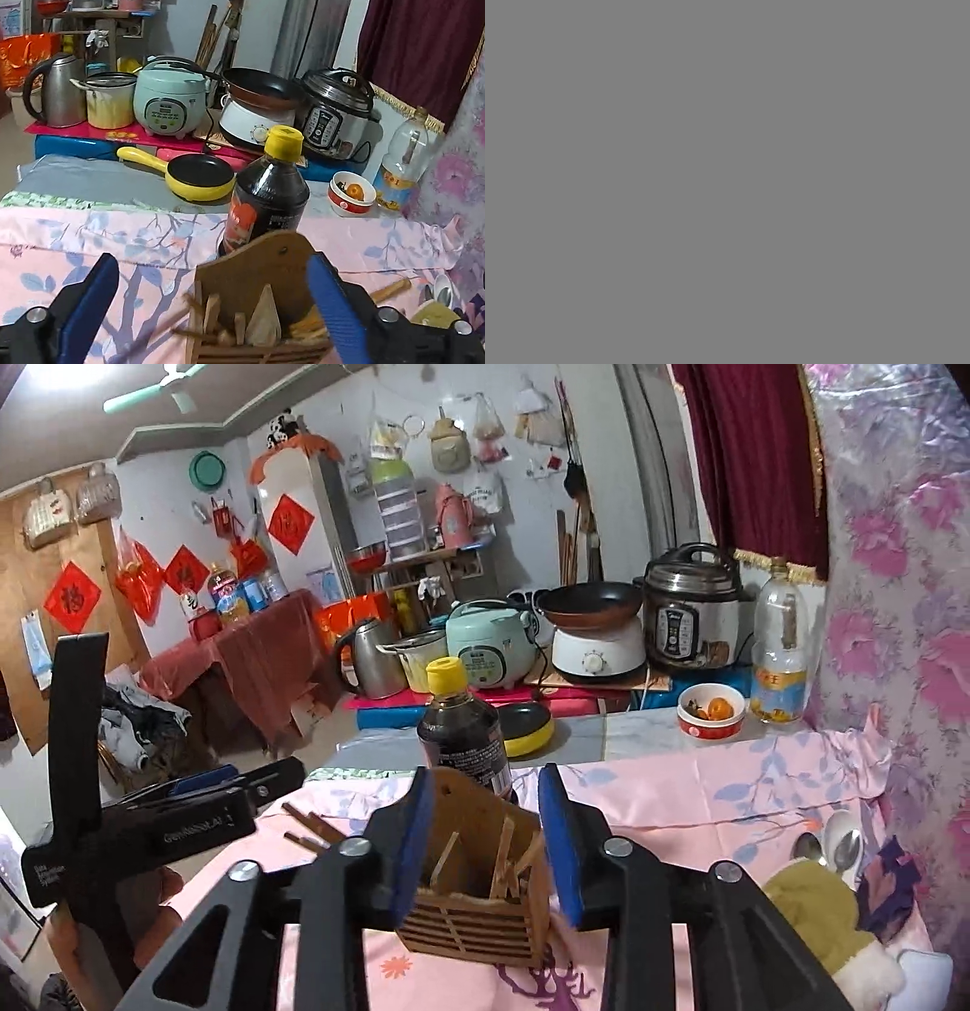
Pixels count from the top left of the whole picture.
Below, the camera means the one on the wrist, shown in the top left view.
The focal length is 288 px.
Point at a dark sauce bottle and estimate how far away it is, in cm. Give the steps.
Position in the image: (269, 199)
Edge pixels: (234, 186), (306, 204)
Size in the image = √((306 − 234)² + (204 − 186)²) = 74 px
Real size ≈ 7.1 cm
Distance from the camera = focal length × real size / size in the image = 288 × 7.1 / 74 = 27.6 cm
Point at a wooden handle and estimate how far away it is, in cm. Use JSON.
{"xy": [392, 288], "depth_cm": 19.8}
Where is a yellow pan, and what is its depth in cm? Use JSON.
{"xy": [201, 178], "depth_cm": 61.3}
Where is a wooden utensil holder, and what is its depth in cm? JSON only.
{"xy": [251, 363], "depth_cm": 24.1}
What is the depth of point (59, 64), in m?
0.72
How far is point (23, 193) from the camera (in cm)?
52.4
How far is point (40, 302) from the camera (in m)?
0.32
